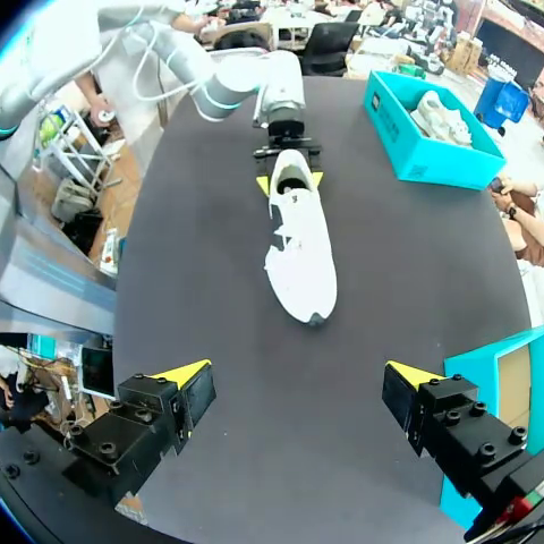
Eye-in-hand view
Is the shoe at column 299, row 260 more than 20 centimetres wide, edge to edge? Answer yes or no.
no
